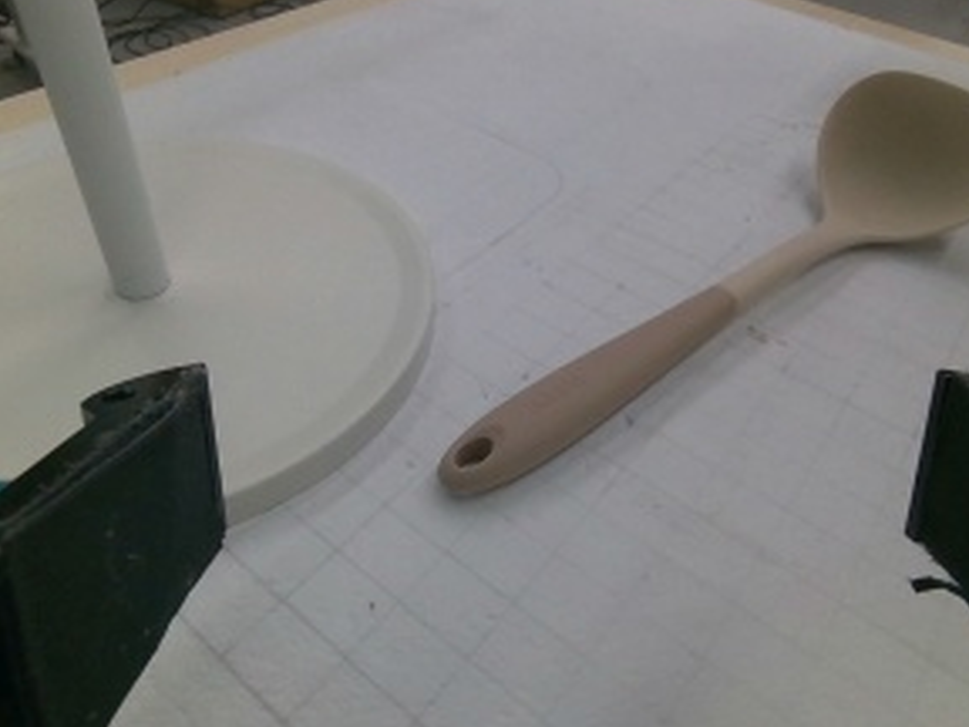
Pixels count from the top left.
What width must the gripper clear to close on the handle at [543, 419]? 2.0 centimetres
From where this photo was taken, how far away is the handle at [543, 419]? 22.7 centimetres
